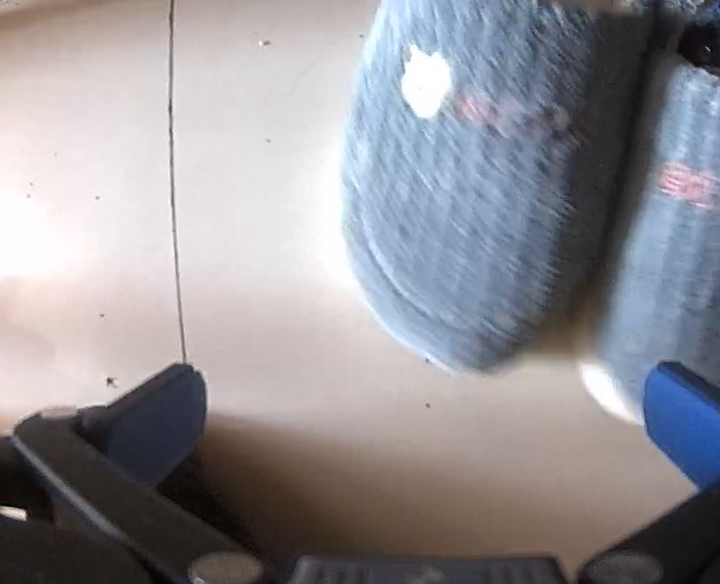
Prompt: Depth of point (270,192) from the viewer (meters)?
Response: about 0.315m

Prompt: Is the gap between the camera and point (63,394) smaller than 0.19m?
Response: no

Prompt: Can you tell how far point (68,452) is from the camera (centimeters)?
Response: about 9.0cm

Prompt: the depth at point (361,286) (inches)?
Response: about 11.6in

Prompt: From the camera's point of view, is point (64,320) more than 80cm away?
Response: no

